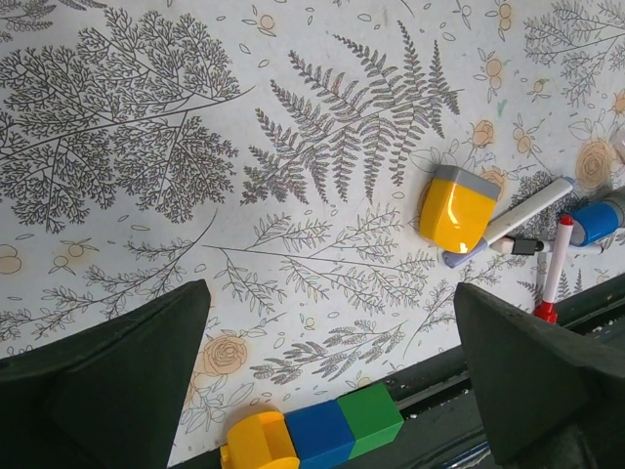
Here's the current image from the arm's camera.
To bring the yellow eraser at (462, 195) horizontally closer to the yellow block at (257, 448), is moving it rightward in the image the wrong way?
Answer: Yes
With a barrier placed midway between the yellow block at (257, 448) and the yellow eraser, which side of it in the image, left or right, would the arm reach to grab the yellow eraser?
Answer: Right
